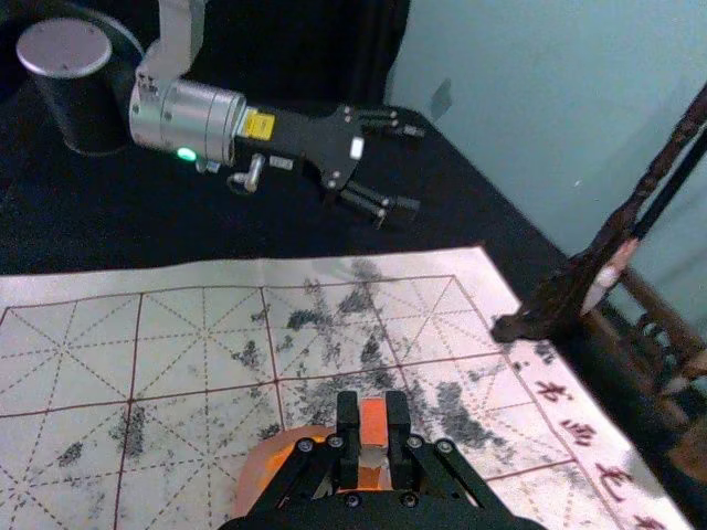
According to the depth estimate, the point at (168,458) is 26.7 cm from the camera.
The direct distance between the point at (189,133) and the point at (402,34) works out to 67.7 cm.
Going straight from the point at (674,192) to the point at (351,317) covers 24.8 cm.
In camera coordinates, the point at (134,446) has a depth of 26.9 cm.
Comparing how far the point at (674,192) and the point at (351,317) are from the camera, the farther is the point at (351,317).
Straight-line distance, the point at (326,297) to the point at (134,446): 19.0 cm.
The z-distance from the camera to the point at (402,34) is 85.0 cm.
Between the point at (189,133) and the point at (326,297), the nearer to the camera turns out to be the point at (189,133).
